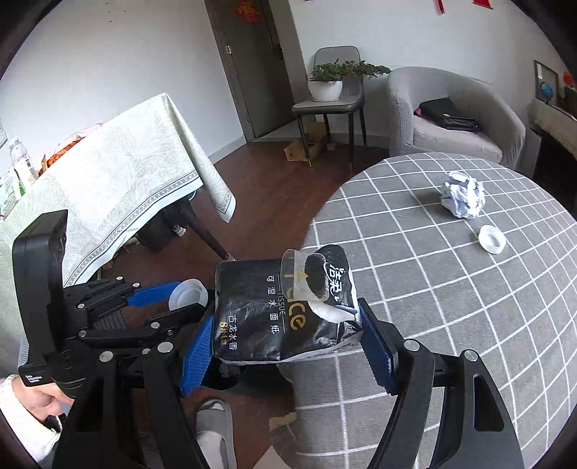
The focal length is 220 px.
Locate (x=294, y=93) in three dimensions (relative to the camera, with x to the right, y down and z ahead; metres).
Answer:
(0.086, -1.917, 2.370)

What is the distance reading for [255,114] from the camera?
212.8 centimetres

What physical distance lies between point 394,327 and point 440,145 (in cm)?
101.0

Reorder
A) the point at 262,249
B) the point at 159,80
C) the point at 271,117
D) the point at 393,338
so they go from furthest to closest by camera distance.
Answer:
the point at 271,117
the point at 159,80
the point at 262,249
the point at 393,338

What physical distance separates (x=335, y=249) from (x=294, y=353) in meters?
0.058

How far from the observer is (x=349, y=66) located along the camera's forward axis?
0.987 m

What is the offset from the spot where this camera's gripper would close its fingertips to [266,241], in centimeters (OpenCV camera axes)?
(-9.8, -4.7, 87.7)

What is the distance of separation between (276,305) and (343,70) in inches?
55.61

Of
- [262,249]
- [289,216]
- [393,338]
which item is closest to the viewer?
[393,338]

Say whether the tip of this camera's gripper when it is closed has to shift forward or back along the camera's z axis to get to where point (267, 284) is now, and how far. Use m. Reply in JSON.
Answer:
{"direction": "back", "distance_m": 0.021}

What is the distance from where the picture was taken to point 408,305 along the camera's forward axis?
137 millimetres

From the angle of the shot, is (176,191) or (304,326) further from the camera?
(176,191)

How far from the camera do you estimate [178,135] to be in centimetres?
47.9

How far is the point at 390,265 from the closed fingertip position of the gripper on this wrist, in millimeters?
91

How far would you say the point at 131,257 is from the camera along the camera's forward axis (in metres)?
1.174

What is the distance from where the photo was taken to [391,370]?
2.60 inches

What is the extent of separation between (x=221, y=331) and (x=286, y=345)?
1.20 inches

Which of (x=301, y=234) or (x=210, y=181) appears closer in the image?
(x=210, y=181)

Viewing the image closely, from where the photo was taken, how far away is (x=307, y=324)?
0.094 metres

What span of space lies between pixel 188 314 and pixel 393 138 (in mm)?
1059

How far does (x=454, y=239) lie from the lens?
164 mm

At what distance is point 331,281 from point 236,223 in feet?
3.609

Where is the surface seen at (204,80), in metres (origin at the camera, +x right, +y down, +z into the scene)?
(-0.775, -1.515, 1.549)

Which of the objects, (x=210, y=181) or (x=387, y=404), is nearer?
(x=387, y=404)

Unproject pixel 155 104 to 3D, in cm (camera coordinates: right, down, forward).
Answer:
(-32.3, -34.1, 39.1)

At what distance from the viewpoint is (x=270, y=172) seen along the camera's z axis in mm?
1526

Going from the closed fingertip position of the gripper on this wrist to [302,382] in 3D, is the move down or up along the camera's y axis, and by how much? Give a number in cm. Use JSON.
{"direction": "down", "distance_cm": 4.9}
